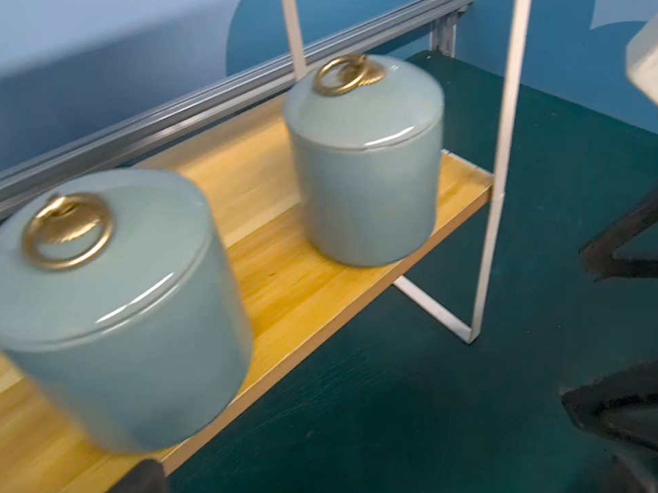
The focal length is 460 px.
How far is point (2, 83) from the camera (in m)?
0.439
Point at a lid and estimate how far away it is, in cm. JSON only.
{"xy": [106, 241], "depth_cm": 13.6}
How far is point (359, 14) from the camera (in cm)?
71.2
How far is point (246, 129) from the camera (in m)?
0.337
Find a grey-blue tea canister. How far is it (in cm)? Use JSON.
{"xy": [102, 286], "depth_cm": 13.1}
